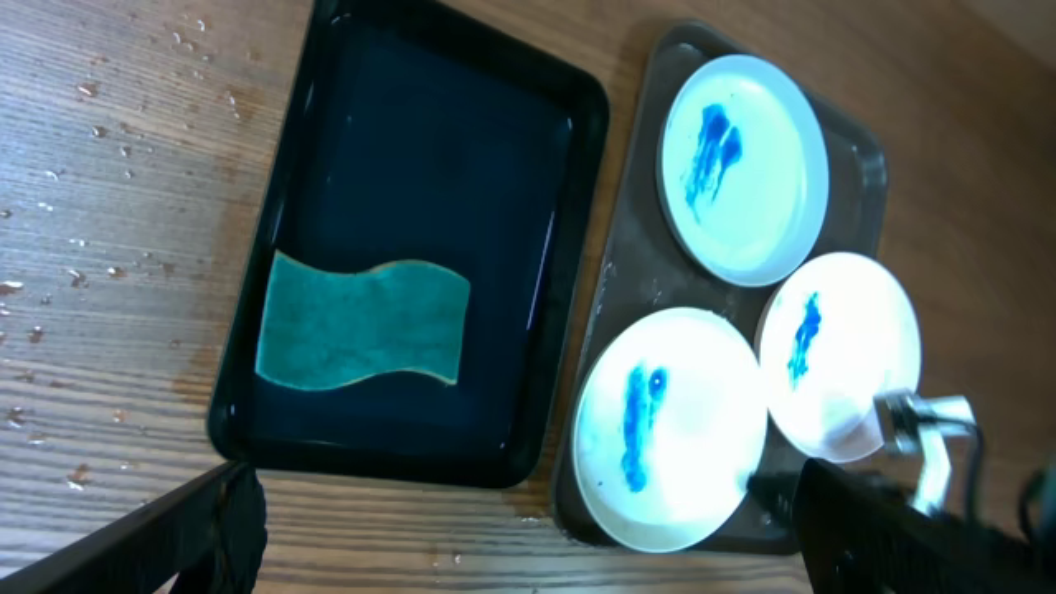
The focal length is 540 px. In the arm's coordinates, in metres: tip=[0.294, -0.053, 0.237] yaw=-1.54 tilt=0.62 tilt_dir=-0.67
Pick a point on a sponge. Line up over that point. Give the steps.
Sponge: pixel (365, 322)
Spot straight below the gripper: (359, 359)
Offset right in the image ≈ 0.003 m
Offset up in the image ≈ 0.021 m
Image right, in the arm's axes = (cos(yaw), sin(yaw)) = (cos(-1.54), sin(-1.54)) = (0.031, -1.000)
Image up, in the arm's axes = (-sin(yaw), cos(yaw)) = (1.000, 0.031)
Move = offset right × image right + offset up × image up = 0.003 × (0.031, -1.000) + 0.021 × (1.000, 0.031) = (0.021, -0.002) m
Target = tip + move = (0.294, -0.053) + (0.021, -0.002) = (0.315, -0.055) m
Distance to move = √(0.021² + (-0.002)²) = 0.021 m
Lined up before the move (within 0.02 m)? 0.021 ≥ 0.02, so no
